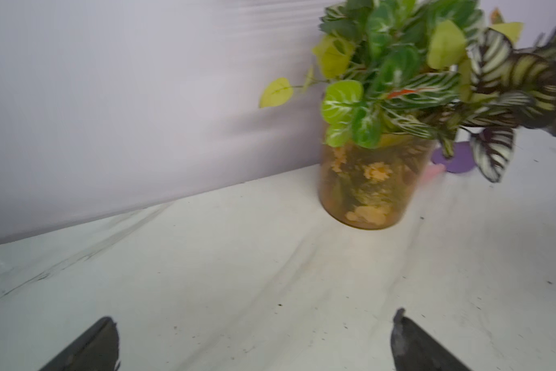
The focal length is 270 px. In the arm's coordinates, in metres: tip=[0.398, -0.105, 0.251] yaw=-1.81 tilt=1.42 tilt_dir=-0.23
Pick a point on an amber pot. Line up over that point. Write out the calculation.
Amber pot: at (368, 178)
Going straight down, the gripper lands: below the image
Error right in the image ≈ 0.142 m
Error up in the image ≈ 0.251 m
Image right, in the arm's axes = (cos(yaw), sin(yaw)) = (cos(-1.81), sin(-1.81)) = (-0.237, -0.972)
Image up, in the arm's axes = (-sin(yaw), cos(yaw)) = (0.972, -0.237)
Move = error right × image right + error up × image up = 0.142 × (-0.237, -0.972) + 0.251 × (0.972, -0.237) = (0.210, -0.198) m
New position = tip + move = (0.398, -0.105) + (0.210, -0.198) = (0.608, -0.303) m
Distance to move = √(0.210² + (-0.198)²) = 0.289 m
Lined up already (within 0.02 m)? 0.289 ≥ 0.02, so no
